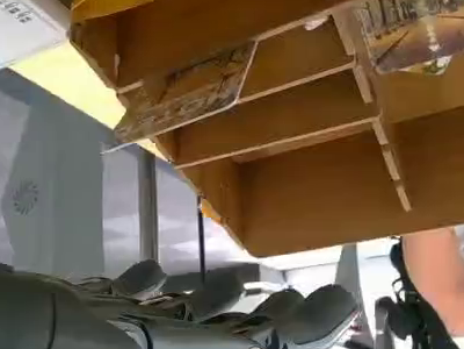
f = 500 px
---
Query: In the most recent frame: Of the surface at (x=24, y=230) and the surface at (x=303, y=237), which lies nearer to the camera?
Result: The surface at (x=303, y=237)
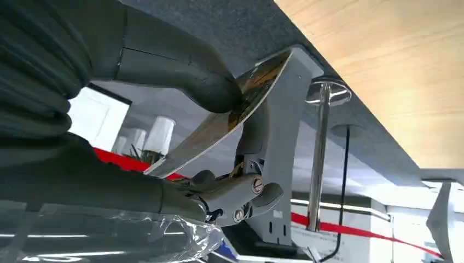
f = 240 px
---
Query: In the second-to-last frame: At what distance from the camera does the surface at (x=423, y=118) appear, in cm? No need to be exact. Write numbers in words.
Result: Twenty-seven centimetres
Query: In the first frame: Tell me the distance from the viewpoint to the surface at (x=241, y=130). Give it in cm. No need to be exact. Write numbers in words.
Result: Twenty-three centimetres
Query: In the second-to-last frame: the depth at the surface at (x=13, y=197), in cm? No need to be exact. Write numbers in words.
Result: One hundred thirty-one centimetres
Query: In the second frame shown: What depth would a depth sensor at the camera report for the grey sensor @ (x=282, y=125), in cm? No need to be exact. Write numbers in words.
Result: One hundred seventeen centimetres
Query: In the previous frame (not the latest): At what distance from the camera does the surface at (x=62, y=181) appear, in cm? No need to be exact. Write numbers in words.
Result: One hundred twenty-seven centimetres
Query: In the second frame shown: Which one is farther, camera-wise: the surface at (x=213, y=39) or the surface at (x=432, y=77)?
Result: The surface at (x=213, y=39)
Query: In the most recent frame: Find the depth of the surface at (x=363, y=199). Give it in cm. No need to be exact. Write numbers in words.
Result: Four hundred forty-six centimetres
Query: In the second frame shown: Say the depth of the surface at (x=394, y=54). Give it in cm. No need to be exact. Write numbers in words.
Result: Twenty centimetres
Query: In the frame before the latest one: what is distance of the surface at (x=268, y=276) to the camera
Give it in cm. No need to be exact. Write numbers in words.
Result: Five hundred forty-one centimetres
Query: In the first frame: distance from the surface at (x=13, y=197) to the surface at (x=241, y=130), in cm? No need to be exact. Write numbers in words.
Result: One hundred twenty-three centimetres
